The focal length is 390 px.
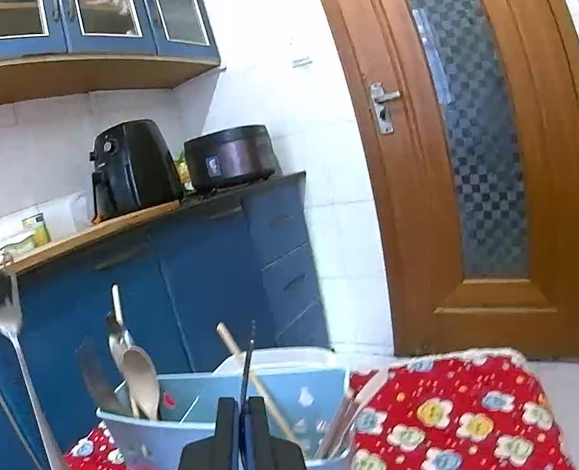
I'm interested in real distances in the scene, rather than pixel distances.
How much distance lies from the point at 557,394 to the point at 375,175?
101.8 centimetres

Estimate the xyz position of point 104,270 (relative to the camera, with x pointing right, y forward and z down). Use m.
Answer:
(-0.389, 0.754, 0.066)

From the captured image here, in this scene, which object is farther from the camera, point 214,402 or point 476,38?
point 476,38

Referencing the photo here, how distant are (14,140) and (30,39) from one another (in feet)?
1.258

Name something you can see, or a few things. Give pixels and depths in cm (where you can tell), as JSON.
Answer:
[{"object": "dark cooker", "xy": [232, 155], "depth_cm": 131.0}, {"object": "light blue utensil holder", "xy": [141, 440], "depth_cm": 24.0}, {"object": "wooden spoon", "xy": [141, 370], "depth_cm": 29.1}, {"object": "red flowered tablecloth", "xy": [457, 440], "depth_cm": 32.4}, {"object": "thin dark stick", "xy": [249, 358]}, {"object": "black air fryer", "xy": [130, 167], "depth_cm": 104.8}]

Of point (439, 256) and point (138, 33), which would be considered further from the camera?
point (439, 256)

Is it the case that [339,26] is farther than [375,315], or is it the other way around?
[375,315]

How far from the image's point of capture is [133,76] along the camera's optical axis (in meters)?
1.335

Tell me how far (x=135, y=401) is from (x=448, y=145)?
1.256 metres

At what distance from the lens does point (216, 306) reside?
106.0 cm

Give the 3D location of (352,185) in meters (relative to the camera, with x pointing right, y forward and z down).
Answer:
(0.241, 1.467, -0.192)

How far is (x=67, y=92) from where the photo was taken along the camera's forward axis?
1190 mm

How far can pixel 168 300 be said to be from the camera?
904mm

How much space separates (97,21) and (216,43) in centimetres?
61.1

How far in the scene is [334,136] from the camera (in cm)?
144.4

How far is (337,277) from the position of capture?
1.605 metres

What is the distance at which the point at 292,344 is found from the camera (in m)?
1.406

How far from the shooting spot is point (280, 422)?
0.268m
